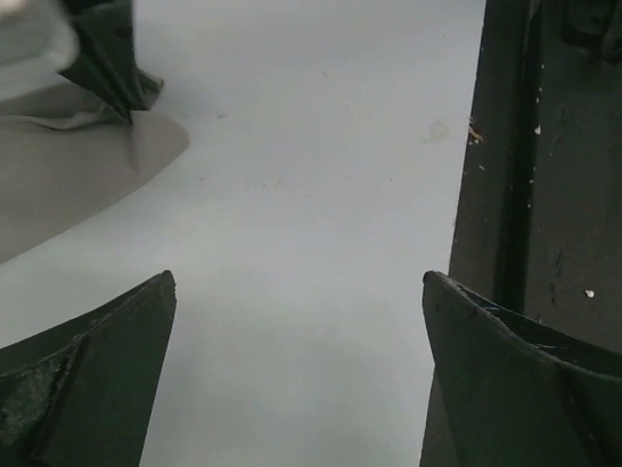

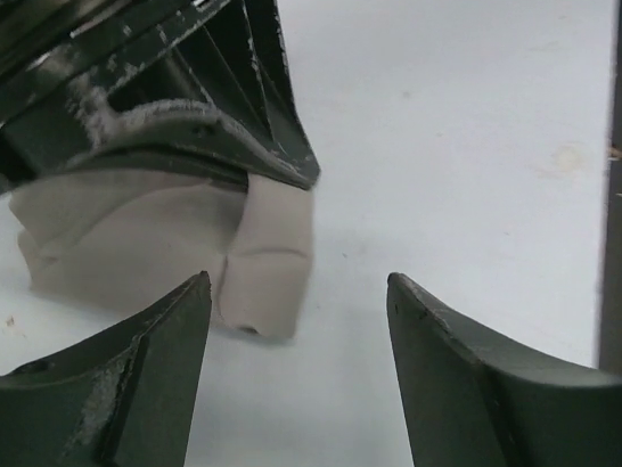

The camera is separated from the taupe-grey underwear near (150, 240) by 19 cm.
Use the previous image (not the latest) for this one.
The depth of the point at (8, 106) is 25 cm.
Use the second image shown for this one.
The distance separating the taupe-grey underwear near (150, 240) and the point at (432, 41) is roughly 16 cm.
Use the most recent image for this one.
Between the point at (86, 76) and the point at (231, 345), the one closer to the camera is the point at (86, 76).
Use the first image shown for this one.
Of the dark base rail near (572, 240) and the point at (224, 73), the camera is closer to the dark base rail near (572, 240).
